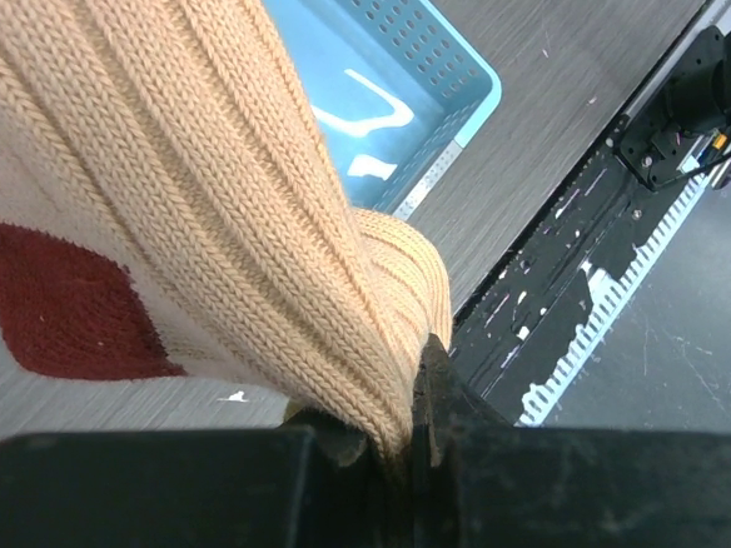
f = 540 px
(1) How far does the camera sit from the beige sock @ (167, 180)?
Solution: Along the camera's viewing axis, the beige sock @ (167, 180) is 68 mm out.
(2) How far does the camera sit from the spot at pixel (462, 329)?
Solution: Along the camera's viewing axis, the spot at pixel (462, 329) is 488 mm out.
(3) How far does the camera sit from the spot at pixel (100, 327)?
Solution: Along the camera's viewing axis, the spot at pixel (100, 327) is 86 mm out.
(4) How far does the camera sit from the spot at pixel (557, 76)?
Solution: Along the camera's viewing axis, the spot at pixel (557, 76) is 518 mm out.
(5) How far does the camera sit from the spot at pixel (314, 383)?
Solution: Along the camera's viewing axis, the spot at pixel (314, 383) is 79 mm out.
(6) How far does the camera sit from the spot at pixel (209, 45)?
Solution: Along the camera's viewing axis, the spot at pixel (209, 45) is 66 mm out.
